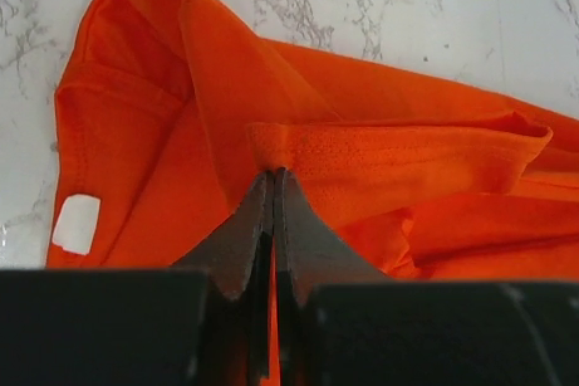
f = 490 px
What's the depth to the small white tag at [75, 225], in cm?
approximately 23.0 centimetres
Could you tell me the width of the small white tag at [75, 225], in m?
approximately 0.017 metres
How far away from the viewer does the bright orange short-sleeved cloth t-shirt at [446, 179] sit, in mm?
approximately 235 millimetres
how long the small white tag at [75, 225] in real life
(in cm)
approximately 2.6 centimetres
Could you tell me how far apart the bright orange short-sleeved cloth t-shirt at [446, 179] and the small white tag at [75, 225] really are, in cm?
approximately 17.7 centimetres
